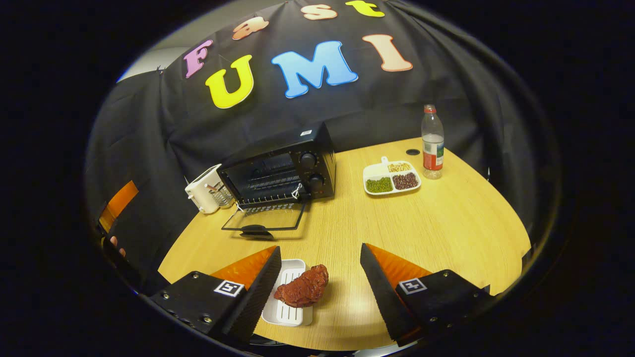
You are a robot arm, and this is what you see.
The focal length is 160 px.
Compute the depth of the food located at (303,290) in camera coordinates. Answer in centimeters.
Answer:
Roughly 16.3 cm
How far into the scene is the tabletop located at (437,223), counting from the camera in centimeters?
Answer:
Roughly 24.1 cm
I'd like the distance from the camera to the spot at pixel (307,99). Answer in centimeters.
Answer:
Roughly 60.2 cm
how far past the spot at pixel (411,196) is the spot at pixel (223,190), depth-wise
Answer in centimeters.
Answer:
Roughly 23.4 cm
How far away from the viewer does the spot at pixel (384,227) sit in centimeters?
Answer:
Roughly 29.1 cm
